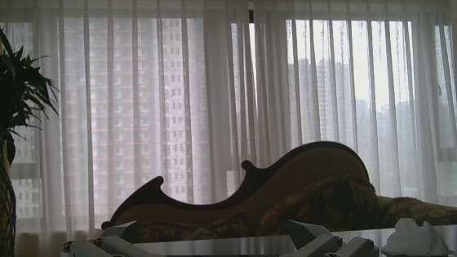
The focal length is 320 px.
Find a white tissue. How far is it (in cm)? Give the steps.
Location: (414, 241)
Endpoints: (414, 221), (414, 255)
Span in pixels = 255 - 221 = 34 px
Actual span ≈ 6.0 cm
Depth = focal length · actual span / span in pixels = 320 · 6.0 / 34 = 56.5 cm
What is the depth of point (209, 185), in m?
2.545
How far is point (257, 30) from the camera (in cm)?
265.2
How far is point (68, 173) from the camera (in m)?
2.435
